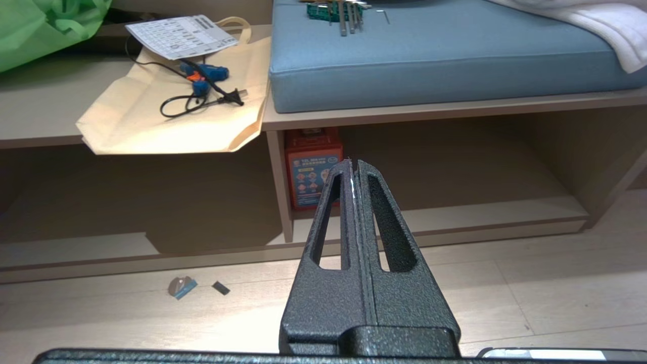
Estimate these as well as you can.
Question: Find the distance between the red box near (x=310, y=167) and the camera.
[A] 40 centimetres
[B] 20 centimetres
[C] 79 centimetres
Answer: C

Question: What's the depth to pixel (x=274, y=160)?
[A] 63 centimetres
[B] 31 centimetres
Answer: A

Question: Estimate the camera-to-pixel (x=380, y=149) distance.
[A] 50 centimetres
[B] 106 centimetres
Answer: B

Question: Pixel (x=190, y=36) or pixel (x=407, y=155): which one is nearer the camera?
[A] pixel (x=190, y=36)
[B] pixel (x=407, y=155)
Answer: A

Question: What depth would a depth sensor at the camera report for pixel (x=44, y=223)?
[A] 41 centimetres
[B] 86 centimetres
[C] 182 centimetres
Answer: B

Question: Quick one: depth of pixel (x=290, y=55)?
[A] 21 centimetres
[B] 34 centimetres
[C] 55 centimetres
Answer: C

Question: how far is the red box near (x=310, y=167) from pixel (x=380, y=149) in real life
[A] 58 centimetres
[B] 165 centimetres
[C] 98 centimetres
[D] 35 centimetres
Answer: D

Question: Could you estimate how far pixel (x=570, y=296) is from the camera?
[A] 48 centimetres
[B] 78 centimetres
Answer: B

